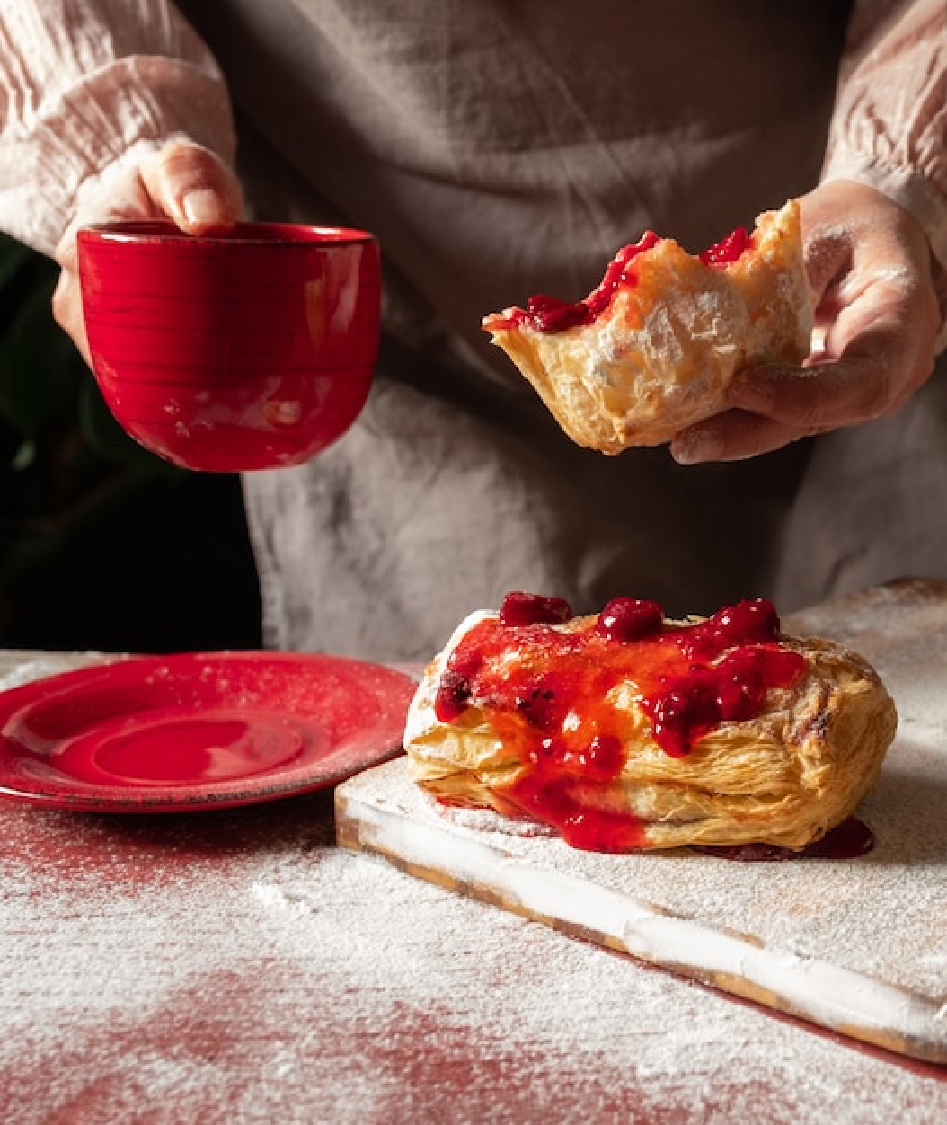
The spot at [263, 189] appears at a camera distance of 106.5 centimetres.
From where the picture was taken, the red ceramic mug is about 75.1 centimetres away.
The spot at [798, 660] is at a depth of 73.8 centimetres.
